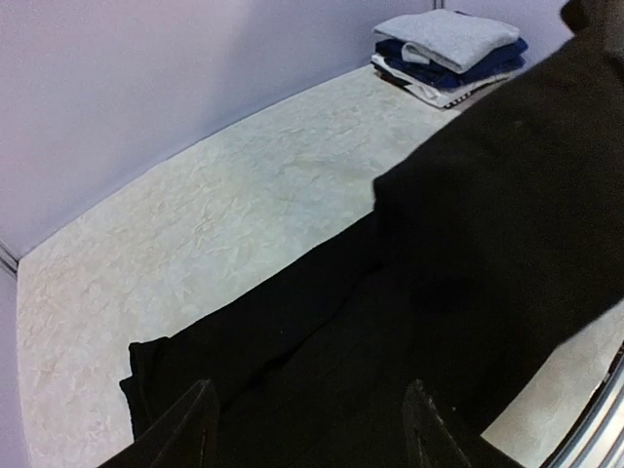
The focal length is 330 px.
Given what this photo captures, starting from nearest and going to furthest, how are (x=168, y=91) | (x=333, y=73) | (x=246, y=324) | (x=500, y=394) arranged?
(x=500, y=394) → (x=246, y=324) → (x=168, y=91) → (x=333, y=73)

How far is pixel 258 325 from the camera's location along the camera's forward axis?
0.325 m

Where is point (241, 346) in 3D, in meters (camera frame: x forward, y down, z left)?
(0.309, 0.116, 0.067)

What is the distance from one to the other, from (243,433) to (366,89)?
628mm

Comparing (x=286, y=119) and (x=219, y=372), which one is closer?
(x=219, y=372)

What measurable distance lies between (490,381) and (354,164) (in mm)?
347

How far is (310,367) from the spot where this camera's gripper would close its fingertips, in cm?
21.4

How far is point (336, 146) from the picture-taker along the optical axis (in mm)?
521

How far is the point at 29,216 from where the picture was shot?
0.486m

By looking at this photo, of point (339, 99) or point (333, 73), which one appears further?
point (333, 73)

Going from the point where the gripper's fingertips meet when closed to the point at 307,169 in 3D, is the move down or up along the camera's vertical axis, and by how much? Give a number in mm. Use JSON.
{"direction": "up", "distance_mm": 142}

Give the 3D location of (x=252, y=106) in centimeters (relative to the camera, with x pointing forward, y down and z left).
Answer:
(64.7, -25.1, 11.9)

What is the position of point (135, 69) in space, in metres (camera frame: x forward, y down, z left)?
(0.470, -0.272, 0.298)

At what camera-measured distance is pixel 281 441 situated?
9.84 inches

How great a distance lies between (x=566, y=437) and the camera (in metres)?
0.204

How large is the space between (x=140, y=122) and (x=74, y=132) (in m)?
0.126

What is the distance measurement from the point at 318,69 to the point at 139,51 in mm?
381

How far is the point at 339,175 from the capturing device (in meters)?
0.474

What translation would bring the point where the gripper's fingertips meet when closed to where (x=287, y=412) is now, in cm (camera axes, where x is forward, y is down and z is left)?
(17.4, 11.2, 2.1)

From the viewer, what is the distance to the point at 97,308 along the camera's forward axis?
389mm

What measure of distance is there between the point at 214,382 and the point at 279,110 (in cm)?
51.3

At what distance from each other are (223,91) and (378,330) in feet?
1.699

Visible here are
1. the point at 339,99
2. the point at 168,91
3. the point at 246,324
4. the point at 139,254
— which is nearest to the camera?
the point at 246,324

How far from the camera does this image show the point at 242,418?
0.266 meters

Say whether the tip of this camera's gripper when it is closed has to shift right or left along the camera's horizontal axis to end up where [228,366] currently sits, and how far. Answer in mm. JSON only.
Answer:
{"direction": "left", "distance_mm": 78}

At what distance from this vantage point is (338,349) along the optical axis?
30.0 cm

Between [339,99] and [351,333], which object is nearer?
[351,333]
